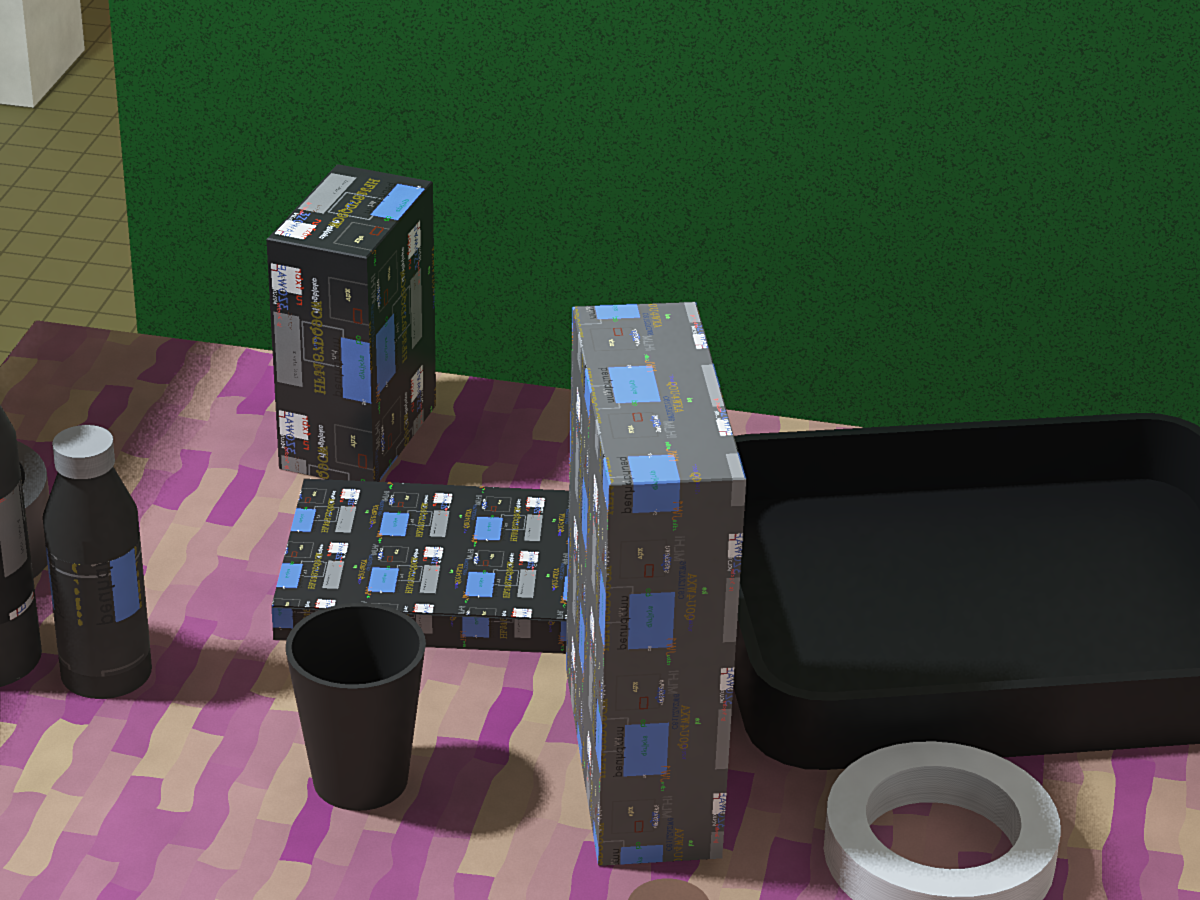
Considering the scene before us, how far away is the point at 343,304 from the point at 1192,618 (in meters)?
0.507

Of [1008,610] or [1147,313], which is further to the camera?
[1147,313]

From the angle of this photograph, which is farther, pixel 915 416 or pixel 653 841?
pixel 915 416

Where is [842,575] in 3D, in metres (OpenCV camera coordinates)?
(0.137, 0.071, 1.492)

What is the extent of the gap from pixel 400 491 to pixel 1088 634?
1.303 ft

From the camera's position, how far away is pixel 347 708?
127.4 centimetres

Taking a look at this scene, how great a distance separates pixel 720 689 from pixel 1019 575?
1.045 feet

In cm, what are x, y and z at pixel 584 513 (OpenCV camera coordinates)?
(-0.8, 3.1, 128.1)

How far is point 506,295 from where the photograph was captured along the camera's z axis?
6.104 feet

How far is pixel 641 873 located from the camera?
1287 mm

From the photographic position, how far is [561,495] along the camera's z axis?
151.7cm

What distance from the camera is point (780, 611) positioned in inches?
57.57

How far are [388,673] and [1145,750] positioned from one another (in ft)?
1.298

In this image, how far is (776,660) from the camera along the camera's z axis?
1.425m

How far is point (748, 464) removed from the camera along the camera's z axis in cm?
153.8

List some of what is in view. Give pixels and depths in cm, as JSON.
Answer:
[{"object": "tray", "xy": [970, 587], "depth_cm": 148.5}]

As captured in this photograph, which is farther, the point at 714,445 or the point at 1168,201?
the point at 1168,201

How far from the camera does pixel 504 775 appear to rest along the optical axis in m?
1.346
